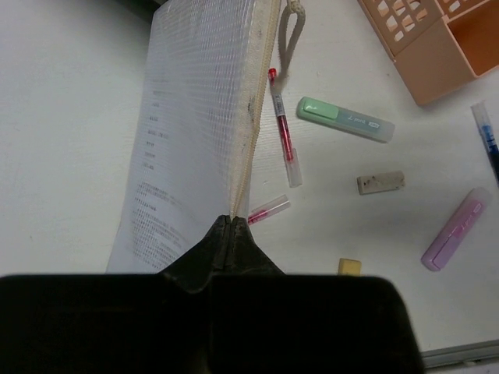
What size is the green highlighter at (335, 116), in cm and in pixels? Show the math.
Physical size ≈ 12.1 cm
Edges: (297, 105), (392, 134)
Size in pixels = √((392 - 297)² + (134 - 105)²) = 99 px
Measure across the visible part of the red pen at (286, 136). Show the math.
Physical size ≈ 14.2 cm
Edges: (272, 68), (296, 185)
Size in pixels = √((296 - 272)² + (185 - 68)²) = 119 px
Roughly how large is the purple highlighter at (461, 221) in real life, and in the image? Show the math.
Physical size ≈ 12.1 cm
Edges: (428, 268), (485, 189)
Size in pixels = √((485 - 428)² + (268 - 189)²) = 97 px
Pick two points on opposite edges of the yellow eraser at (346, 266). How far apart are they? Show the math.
Physical size ≈ 2.6 cm
Edges: (339, 266), (360, 268)
Size in pixels = √((360 - 339)² + (268 - 266)²) = 21 px
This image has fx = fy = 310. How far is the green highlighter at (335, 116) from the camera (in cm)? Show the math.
Distance = focal length × physical size / size in pixels = 310 × 12.1 / 99 = 37.9 cm
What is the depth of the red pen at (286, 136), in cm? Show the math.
Distance = focal length × physical size / size in pixels = 310 × 14.2 / 119 = 37.0 cm
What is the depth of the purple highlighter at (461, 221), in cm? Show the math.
Distance = focal length × physical size / size in pixels = 310 × 12.1 / 97 = 38.7 cm
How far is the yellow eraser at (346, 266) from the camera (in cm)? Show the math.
Distance = focal length × physical size / size in pixels = 310 × 2.6 / 21 = 38.4 cm
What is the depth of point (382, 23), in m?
0.36
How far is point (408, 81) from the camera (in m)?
0.37
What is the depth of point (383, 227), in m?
0.37
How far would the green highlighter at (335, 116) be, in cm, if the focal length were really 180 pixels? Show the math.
Distance = focal length × physical size / size in pixels = 180 × 12.1 / 99 = 22.0 cm
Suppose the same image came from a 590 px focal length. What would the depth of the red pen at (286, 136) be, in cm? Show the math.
Distance = focal length × physical size / size in pixels = 590 × 14.2 / 119 = 70.4 cm
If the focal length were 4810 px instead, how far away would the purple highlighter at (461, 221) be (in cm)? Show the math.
Distance = focal length × physical size / size in pixels = 4810 × 12.1 / 97 = 600.0 cm
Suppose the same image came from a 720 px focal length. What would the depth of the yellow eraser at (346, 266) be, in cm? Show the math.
Distance = focal length × physical size / size in pixels = 720 × 2.6 / 21 = 89.1 cm
